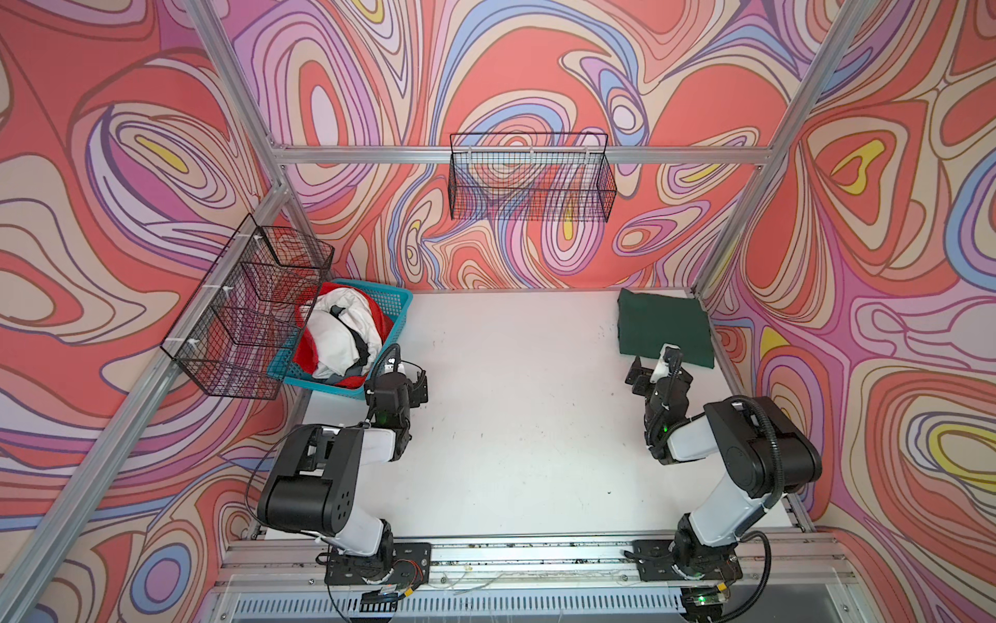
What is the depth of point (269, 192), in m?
0.93
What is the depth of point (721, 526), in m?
0.59
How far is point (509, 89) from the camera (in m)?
0.85
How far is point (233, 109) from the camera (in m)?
0.81
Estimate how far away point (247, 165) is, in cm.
86.3
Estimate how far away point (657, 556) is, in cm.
75.0
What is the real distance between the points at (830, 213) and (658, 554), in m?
0.78
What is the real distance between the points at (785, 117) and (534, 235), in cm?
65.1
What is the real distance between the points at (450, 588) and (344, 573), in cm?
20.8
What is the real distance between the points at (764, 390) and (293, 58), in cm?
133.5
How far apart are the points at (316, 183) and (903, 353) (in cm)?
127.7
